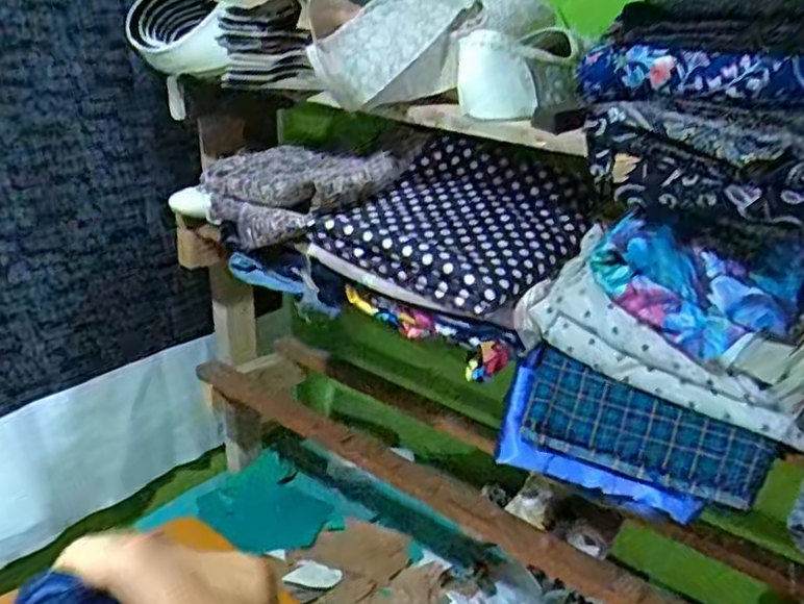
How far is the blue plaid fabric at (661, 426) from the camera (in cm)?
64.5
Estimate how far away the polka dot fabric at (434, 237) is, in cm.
78.0
